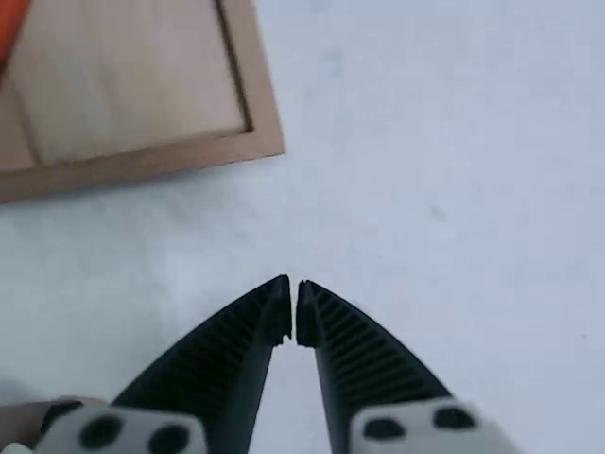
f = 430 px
how much further back is the surface at (598, 349) compared to the surface at (325, 301)
Give it in inches. Digits only.
4.2
Answer this for the image: the surface at (123, 273) closer to the camera than the surface at (281, 404)? Reply YES or NO.
YES
What's the depth to the surface at (528, 25)? Give it in inches. Digits only.
6.6
